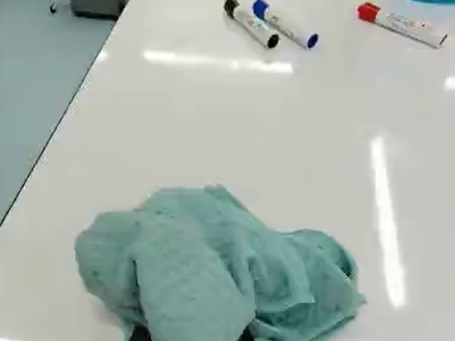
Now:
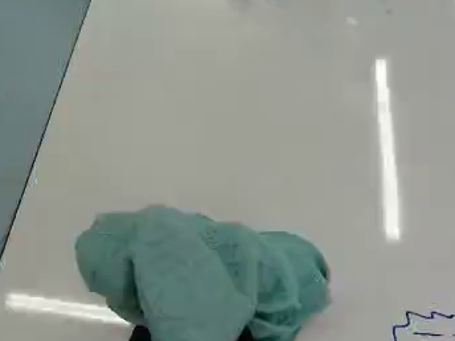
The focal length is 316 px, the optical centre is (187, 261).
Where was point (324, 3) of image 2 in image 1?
[359, 59]
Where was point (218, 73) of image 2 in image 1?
[244, 121]
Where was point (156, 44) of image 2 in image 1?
[173, 87]
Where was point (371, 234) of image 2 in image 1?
out of view
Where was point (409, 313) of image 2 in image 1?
out of view
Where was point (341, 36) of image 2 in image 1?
[382, 92]
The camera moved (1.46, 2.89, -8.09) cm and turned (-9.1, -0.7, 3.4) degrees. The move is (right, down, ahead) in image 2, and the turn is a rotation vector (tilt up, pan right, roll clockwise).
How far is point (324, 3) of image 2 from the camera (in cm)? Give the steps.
In image 1: (359, 59)
Lens distortion: small
Corrected for the turn = (359, 59) rotated by (9.1, 0.7, -3.4) degrees = (372, -34)
Parallax in x = 372 - 324 = 48 px
Pixels from centre = 372 - 187 = 185 px
Depth = (focal length · move right - pixels from centre · move ahead) / parallax = (316 · 1.46 - 185 · (-8.09)) / 48 = (461.36 - (-1496.65)) / 48 = 1958.01 / 48 = 40.8 cm
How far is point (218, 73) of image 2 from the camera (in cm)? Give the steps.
In image 1: (244, 121)
Lens distortion: small
Corrected for the turn = (244, 121) rotated by (9.1, 0.7, -3.4) degrees = (243, 52)
Parallax in x = 243 - 218 = 25 px
Pixels from centre = 243 - 187 = 56 px
Depth = (focal length · move right - pixels from centre · move ahead) / parallax = (316 · 1.46 - 56 · (-8.09)) / 25 = (461.36 - (-453.04)) / 25 = 914.4 / 25 = 36.6 cm
